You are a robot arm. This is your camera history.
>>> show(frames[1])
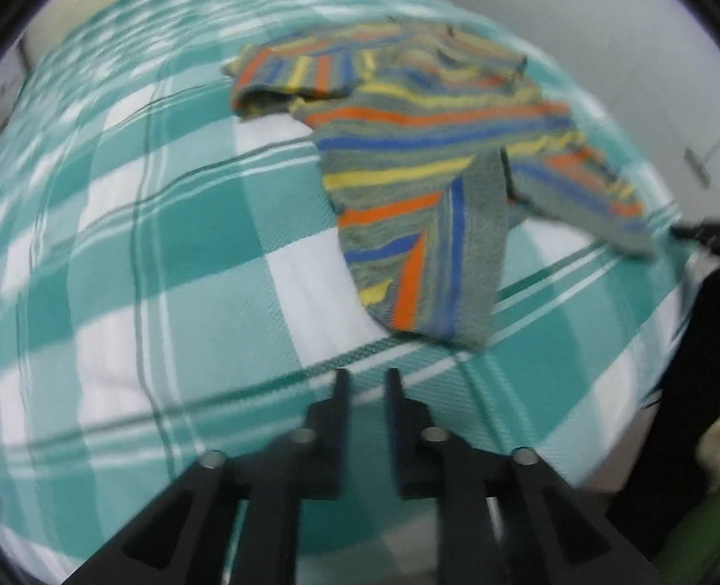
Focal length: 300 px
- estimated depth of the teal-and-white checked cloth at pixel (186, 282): 17.0 cm
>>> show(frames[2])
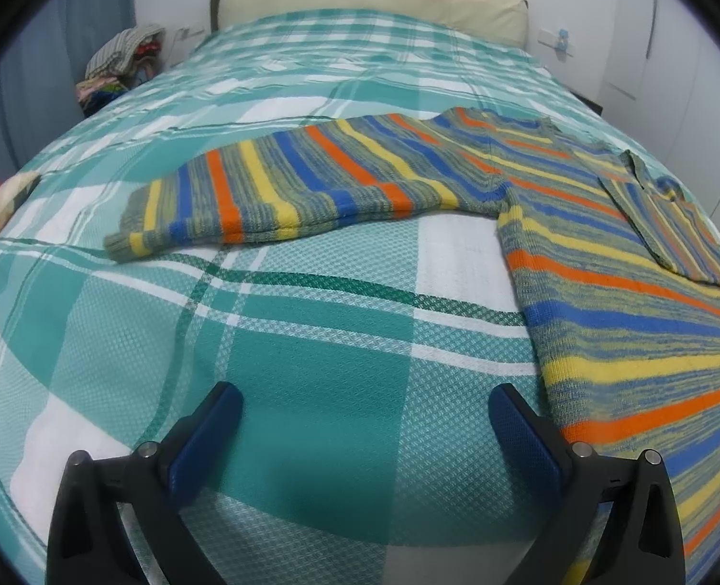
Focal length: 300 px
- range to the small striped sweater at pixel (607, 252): 13.1 cm
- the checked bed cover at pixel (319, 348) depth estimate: 9.8 cm
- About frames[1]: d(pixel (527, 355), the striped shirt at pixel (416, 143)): 17.5 cm
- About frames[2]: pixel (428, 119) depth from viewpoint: 23.6 cm
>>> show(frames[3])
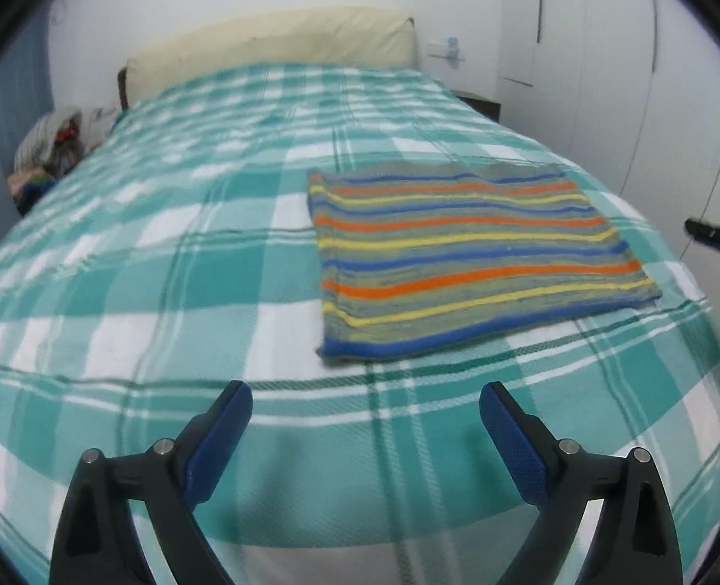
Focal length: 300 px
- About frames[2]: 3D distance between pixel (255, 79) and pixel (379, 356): 50.3 cm
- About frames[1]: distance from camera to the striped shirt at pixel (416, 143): 20.9 cm
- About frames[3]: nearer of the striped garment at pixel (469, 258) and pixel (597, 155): The striped garment at pixel (469, 258)
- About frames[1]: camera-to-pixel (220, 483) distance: 5.7 cm
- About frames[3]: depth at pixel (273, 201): 31.4 cm
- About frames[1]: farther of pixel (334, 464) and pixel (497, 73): Pixel (497, 73)
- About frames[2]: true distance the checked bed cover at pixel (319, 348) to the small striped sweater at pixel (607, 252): 17.3 cm
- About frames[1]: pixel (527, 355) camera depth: 15.8 cm
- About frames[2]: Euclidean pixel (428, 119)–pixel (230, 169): 18.3 cm
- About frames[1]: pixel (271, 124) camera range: 22.9 cm
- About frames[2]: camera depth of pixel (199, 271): 12.0 cm
